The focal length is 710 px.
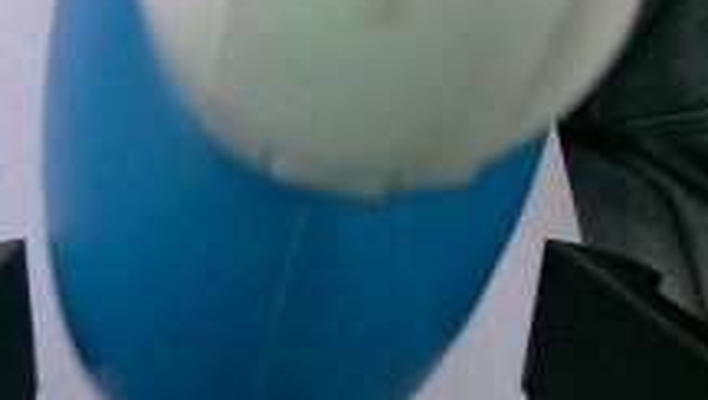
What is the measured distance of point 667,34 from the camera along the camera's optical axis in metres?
0.343

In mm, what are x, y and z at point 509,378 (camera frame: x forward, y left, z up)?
(245, -51, -60)

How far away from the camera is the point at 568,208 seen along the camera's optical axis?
252mm

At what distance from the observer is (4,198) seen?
21.1 cm

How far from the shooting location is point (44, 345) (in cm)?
21.1

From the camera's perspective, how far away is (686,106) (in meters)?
0.345

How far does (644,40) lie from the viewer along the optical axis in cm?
34.8

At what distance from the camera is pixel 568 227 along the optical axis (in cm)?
25.3

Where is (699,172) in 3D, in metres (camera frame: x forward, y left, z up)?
(0.346, -0.148, 0.011)

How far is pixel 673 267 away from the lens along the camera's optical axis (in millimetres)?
336

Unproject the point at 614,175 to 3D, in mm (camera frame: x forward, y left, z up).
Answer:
(370, -121, 10)

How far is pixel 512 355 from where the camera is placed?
0.246 meters
